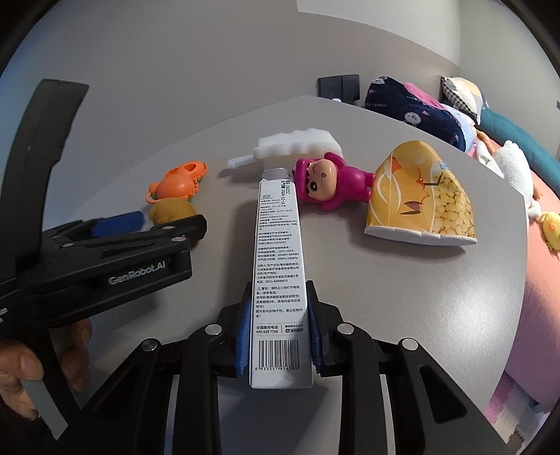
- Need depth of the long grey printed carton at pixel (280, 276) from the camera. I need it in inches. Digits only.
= 4.3
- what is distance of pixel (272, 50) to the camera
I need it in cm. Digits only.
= 30.9
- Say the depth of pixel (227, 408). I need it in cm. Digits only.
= 8.8
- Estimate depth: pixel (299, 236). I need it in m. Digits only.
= 0.124
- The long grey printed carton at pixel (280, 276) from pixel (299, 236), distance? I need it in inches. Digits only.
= 1.1
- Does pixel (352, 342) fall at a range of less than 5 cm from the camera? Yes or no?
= No
